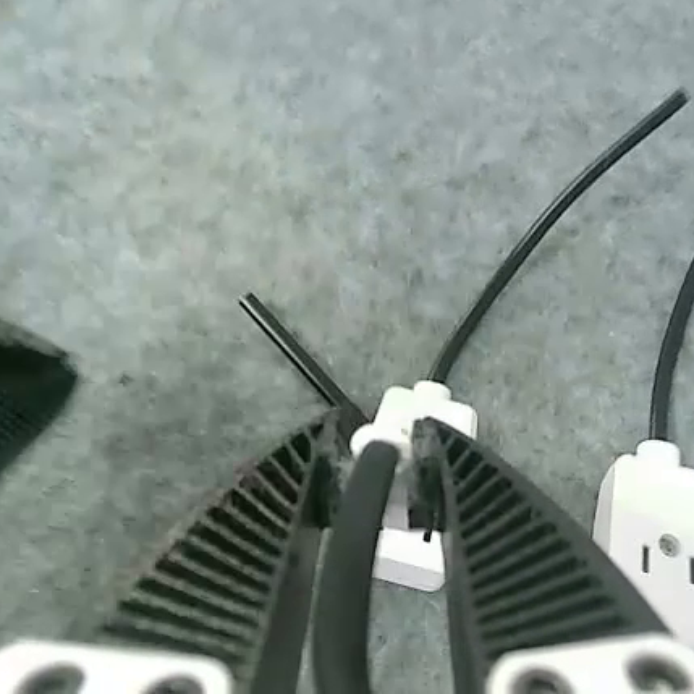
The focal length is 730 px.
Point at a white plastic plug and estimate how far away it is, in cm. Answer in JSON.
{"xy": [408, 563], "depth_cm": 18.5}
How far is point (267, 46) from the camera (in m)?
0.296
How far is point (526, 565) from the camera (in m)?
0.092
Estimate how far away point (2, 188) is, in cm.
26.2
